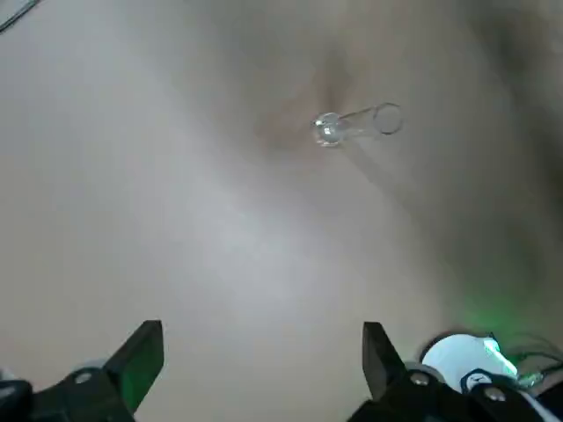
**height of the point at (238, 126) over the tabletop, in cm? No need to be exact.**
It's 0 cm up.

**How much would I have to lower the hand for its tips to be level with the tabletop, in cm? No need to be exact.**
I'd estimate 43 cm.

